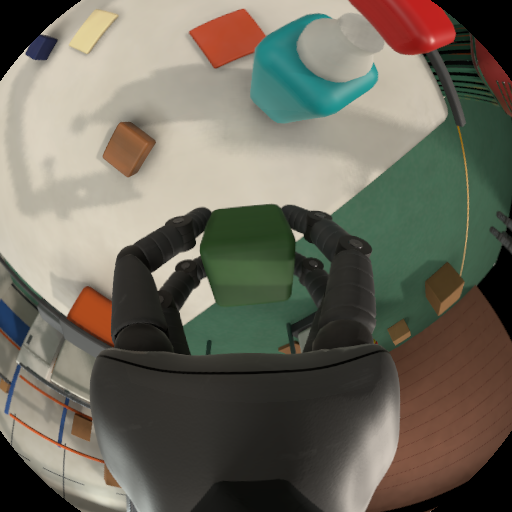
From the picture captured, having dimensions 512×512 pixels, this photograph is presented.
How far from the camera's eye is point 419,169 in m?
0.945

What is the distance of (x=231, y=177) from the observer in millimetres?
240

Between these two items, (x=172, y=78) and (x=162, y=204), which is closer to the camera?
(x=172, y=78)

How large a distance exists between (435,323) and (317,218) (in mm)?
5513

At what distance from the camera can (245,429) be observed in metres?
0.020

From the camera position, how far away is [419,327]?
287.3cm

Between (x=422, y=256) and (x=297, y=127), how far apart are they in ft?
7.350

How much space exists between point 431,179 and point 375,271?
1042 millimetres

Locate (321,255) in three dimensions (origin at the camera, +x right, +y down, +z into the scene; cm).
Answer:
(51.8, -0.4, 141.7)

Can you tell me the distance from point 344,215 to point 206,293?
1.162 meters

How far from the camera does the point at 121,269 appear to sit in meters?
0.060

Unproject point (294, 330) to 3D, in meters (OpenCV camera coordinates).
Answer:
(0.427, 0.826, 1.929)

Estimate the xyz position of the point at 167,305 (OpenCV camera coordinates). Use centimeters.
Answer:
(-4.9, 2.8, 9.4)

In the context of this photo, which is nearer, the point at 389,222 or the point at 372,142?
the point at 372,142

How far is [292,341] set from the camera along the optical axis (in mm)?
1782

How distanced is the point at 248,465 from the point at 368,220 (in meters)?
1.520

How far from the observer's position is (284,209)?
0.118 metres

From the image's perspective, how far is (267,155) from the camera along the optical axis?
0.224 meters

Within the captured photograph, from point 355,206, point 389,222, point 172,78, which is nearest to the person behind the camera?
point 172,78

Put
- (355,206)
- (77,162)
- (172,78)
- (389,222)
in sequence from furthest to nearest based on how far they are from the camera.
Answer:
(389,222) → (355,206) → (77,162) → (172,78)

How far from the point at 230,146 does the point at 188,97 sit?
92mm

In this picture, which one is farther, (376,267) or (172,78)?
(376,267)

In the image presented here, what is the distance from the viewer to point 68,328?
0.253m
